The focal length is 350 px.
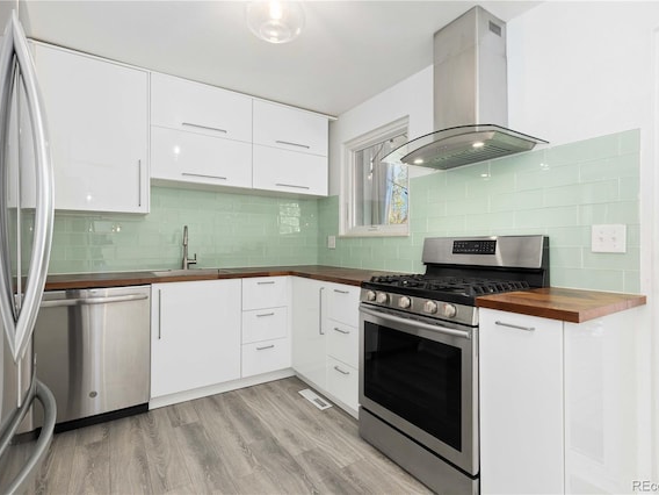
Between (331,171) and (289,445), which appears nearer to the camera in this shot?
(289,445)

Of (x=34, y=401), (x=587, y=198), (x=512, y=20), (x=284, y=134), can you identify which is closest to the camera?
(x=34, y=401)

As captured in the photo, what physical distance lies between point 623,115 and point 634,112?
0.04 metres

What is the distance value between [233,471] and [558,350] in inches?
61.1

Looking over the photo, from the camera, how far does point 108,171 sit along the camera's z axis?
7.78 ft

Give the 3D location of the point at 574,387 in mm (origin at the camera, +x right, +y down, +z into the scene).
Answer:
(835, 476, 1185)

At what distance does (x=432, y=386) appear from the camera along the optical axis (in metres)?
1.59

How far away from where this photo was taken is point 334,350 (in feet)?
7.74

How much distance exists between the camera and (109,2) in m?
1.85

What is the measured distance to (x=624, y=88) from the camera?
1.50m

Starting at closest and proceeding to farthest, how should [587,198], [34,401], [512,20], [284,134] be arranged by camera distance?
[34,401] → [587,198] → [512,20] → [284,134]

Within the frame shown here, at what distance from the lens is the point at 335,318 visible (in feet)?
7.73

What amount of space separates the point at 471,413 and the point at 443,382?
0.53 ft

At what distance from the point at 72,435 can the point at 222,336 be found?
0.97 meters

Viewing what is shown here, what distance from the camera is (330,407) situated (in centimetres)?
239

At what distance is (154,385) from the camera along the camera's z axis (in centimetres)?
233

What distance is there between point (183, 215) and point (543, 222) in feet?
8.64

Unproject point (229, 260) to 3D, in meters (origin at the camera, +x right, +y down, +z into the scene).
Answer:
(-0.91, 0.12, 3.23)

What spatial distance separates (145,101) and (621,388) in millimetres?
3126

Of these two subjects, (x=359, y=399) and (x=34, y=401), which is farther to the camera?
(x=359, y=399)

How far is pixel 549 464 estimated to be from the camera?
3.92 ft

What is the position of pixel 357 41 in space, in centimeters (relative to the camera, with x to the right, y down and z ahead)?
(17, -126, 216)
